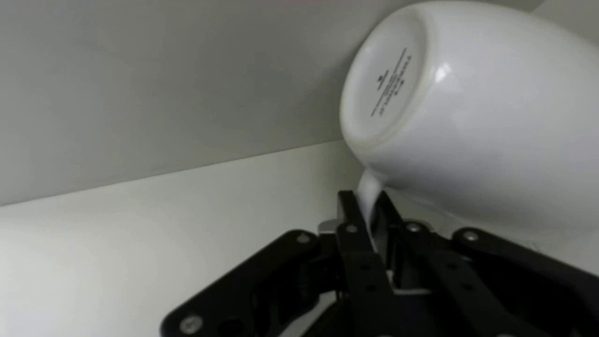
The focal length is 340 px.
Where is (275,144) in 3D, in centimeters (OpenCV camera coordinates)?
(-1.5, -1.5, 20.7)

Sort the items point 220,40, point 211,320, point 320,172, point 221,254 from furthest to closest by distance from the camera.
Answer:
point 320,172 → point 221,254 → point 220,40 → point 211,320

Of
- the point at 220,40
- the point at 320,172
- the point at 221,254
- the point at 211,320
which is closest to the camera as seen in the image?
the point at 211,320

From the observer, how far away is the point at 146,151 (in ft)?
0.48

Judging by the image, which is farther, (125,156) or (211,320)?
(125,156)

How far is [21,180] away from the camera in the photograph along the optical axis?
123mm

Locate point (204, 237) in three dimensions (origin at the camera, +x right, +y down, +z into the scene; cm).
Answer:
(-4.8, 3.3, 16.9)

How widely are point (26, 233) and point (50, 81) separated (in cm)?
7.2

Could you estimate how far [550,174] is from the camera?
4.77 inches

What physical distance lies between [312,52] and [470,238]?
0.09 m

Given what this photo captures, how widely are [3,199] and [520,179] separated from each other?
7.46 inches

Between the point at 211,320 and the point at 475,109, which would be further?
the point at 475,109

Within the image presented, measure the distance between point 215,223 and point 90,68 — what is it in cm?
9.8

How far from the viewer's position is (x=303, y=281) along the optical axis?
0.12 metres

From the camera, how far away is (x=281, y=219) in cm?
19.9

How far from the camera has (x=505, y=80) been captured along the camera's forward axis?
114 mm

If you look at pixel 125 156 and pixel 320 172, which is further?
pixel 320 172

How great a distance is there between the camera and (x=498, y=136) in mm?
117

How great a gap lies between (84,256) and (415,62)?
149 mm

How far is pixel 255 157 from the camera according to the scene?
208mm

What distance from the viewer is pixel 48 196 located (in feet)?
0.46

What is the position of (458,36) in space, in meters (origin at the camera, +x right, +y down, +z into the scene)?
(0.053, -0.045, 0.116)

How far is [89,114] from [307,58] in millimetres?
83
